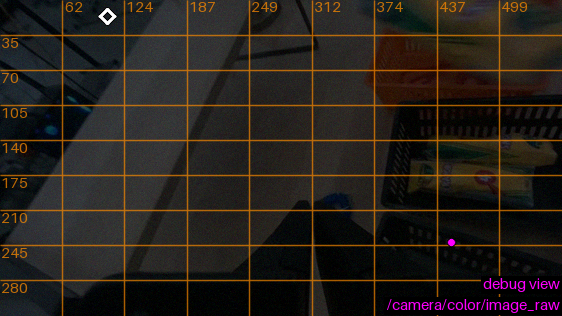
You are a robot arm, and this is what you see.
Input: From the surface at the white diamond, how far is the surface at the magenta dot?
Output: Going straight from the surface at the white diamond to the surface at the magenta dot covers 457.7 cm.
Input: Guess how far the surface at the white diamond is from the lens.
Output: The surface at the white diamond is at a depth of 361.7 cm.
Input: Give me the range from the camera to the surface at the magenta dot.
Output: The surface at the magenta dot sits 22.1 cm from the camera.
